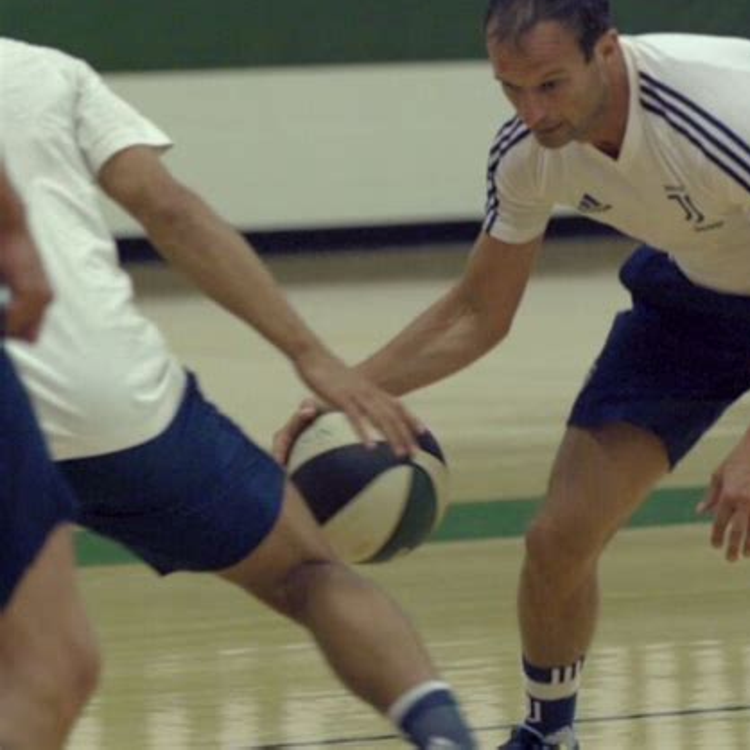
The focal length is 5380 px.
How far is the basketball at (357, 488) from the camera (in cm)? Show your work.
Edge pixels: (286, 471), (448, 471)
True size ≈ 26.6 cm
Size in the image = 448 - 286 = 162 px
Distance = focal length * true size / size in the image = 5380 * 26.6 / 162 = 883.4 cm
